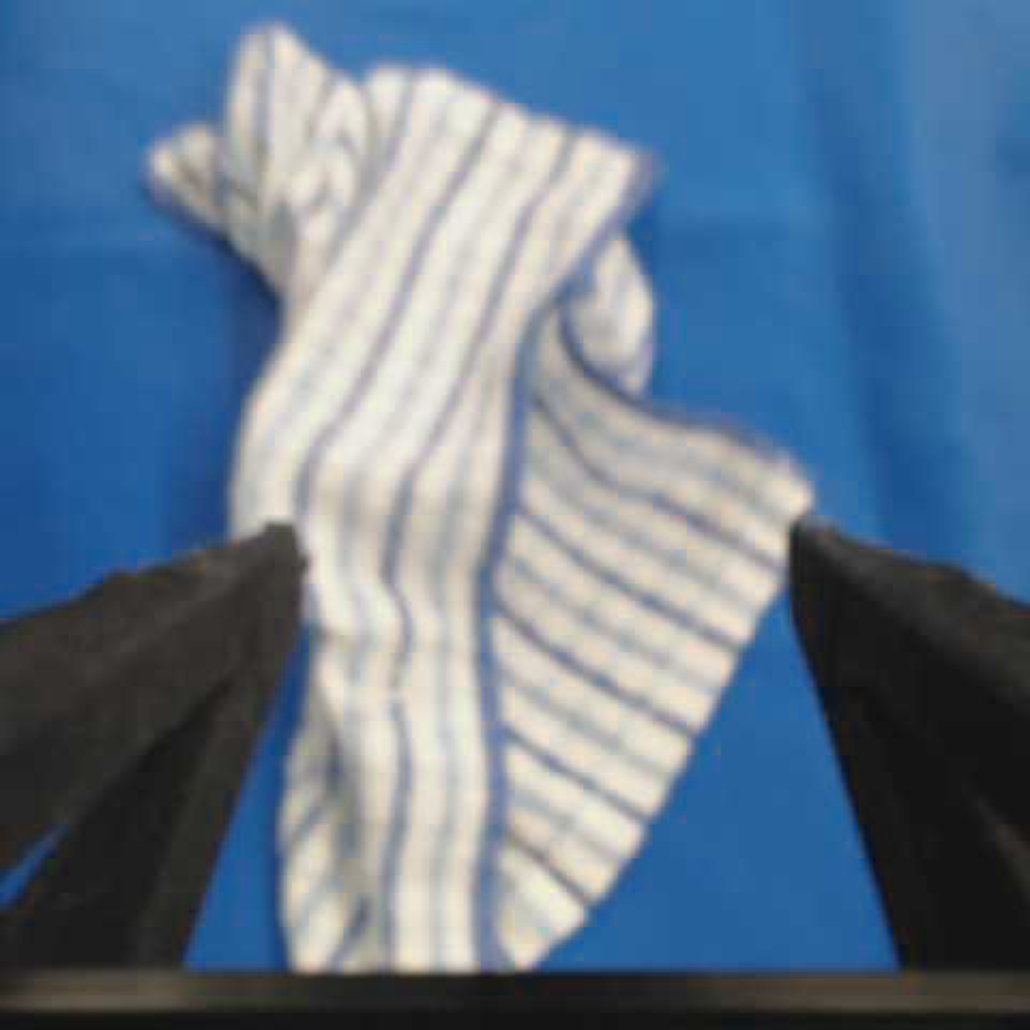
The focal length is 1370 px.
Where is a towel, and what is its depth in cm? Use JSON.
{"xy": [546, 552], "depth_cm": 39.3}
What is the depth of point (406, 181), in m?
0.43
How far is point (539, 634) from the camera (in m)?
0.39
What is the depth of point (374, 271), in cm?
41.5
